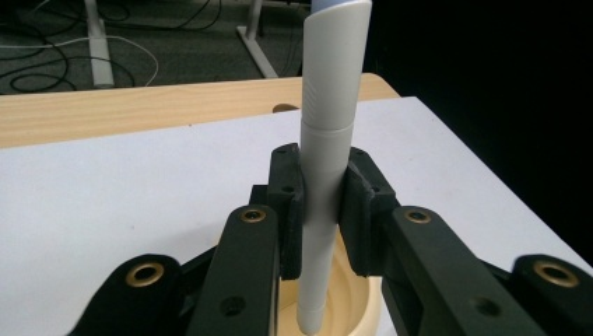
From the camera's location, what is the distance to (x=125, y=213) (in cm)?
25.6

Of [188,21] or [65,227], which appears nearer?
[65,227]

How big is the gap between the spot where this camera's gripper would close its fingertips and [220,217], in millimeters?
188

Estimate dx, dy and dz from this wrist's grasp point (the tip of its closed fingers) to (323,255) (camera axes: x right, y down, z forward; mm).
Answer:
(0, 27, 5)

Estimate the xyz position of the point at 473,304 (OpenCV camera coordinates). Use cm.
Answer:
(3.0, 2.3, 5.0)

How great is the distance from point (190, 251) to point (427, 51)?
0.96 m

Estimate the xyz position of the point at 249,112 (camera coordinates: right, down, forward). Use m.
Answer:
(-0.061, -0.074, 0.410)

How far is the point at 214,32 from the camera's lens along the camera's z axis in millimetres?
1651

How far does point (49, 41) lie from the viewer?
49.23 inches

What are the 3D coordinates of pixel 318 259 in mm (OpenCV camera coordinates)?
(9, 36, 118)

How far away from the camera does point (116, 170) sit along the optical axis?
28.0cm

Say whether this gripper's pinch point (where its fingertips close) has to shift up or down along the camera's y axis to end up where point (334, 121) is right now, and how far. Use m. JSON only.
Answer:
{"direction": "up", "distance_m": 0.020}

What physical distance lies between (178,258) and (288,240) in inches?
7.68

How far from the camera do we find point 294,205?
8.2 cm

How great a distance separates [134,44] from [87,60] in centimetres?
23.6

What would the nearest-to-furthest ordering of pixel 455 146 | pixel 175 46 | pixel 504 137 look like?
pixel 455 146
pixel 504 137
pixel 175 46

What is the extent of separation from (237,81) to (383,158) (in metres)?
0.24

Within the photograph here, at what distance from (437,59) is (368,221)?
989 mm

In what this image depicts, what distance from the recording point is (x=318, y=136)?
3.47 inches

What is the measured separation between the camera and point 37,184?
0.25 m

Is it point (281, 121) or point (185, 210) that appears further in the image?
point (281, 121)

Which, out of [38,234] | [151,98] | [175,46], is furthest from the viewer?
[175,46]

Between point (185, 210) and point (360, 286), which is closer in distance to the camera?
point (360, 286)

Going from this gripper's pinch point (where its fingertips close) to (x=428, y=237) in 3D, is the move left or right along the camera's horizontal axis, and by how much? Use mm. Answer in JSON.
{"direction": "right", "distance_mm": 19}

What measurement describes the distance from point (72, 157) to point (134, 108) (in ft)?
0.34

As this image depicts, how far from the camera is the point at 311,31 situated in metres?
0.07

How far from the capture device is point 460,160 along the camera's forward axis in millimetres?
438
